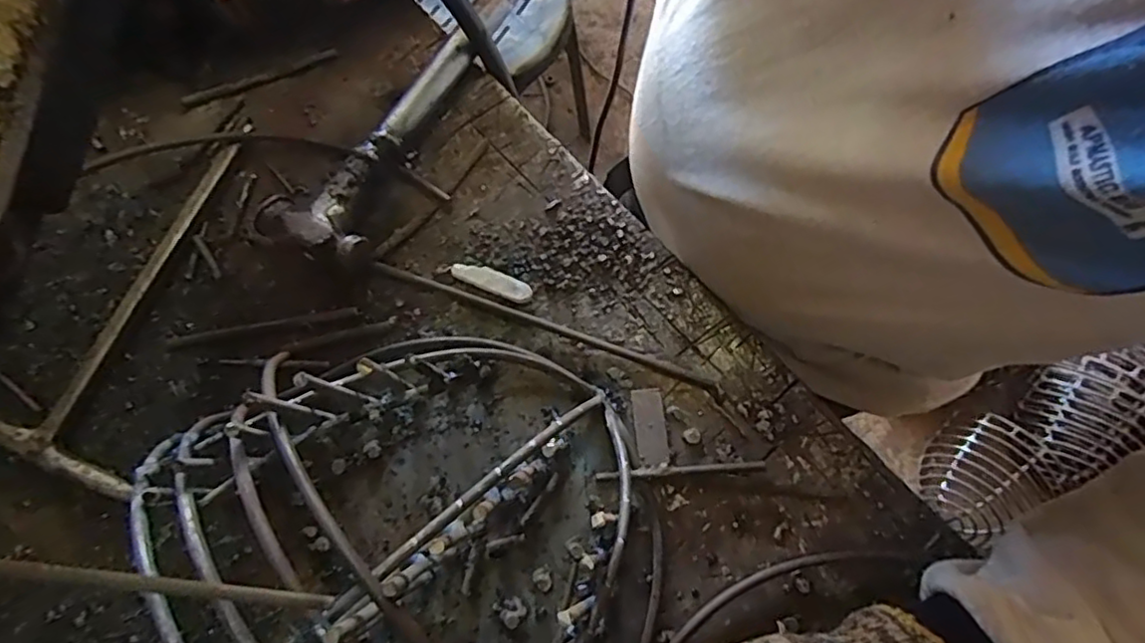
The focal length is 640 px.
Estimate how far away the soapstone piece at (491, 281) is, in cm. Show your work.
Endpoints: (451, 265), (532, 297)
Physical size ≈ 5.0 cm
Size in pixels = √((532 − 451)² + (297 − 265)²) = 87 px
Distance from the camera = focal length × physical size / size in pixels = 640 × 5.0 / 87 = 36.8 cm
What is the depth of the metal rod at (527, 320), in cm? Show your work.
Endpoints: (373, 265), (718, 387)
Physical size ≈ 20.7 cm
Size in pixels = √((718 − 373)² + (387 − 265)²) = 366 px
Distance from the camera = focal length × physical size / size in pixels = 640 × 20.7 / 366 = 36.2 cm
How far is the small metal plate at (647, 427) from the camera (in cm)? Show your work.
Endpoints: (644, 389), (655, 467)
Physical size ≈ 4.2 cm
Size in pixels = √((655 − 644)² + (467 − 389)²) = 79 px
Distance from the camera = focal length × physical size / size in pixels = 640 × 4.2 / 79 = 34.0 cm
